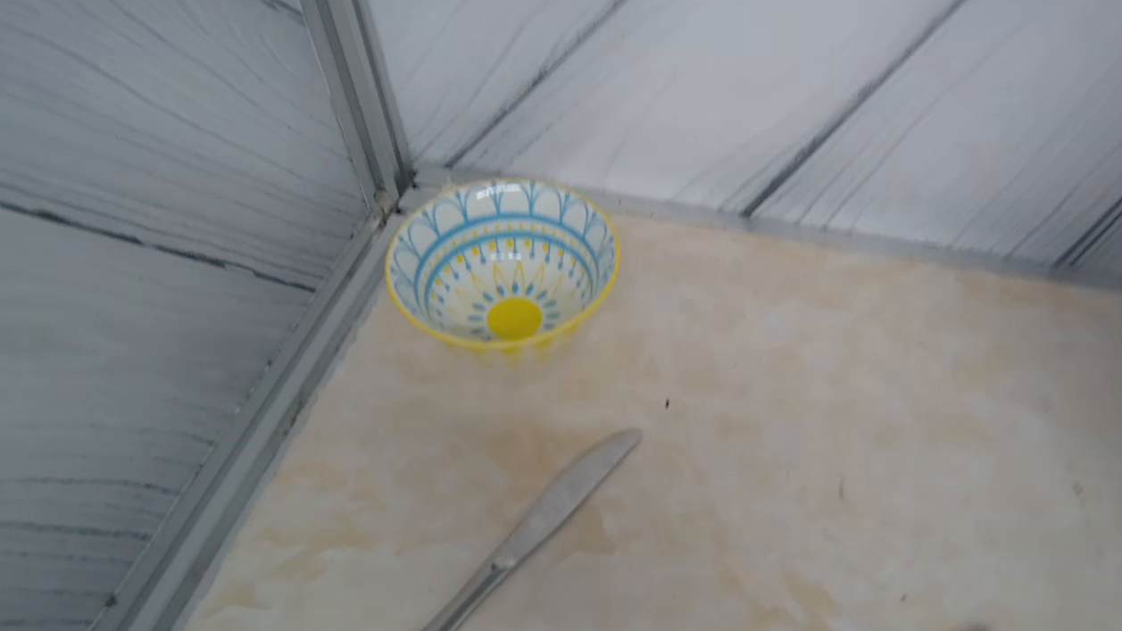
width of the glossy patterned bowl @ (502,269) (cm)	13.1
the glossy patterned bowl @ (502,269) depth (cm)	37.0
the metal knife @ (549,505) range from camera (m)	0.288
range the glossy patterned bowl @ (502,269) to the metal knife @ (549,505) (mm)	148
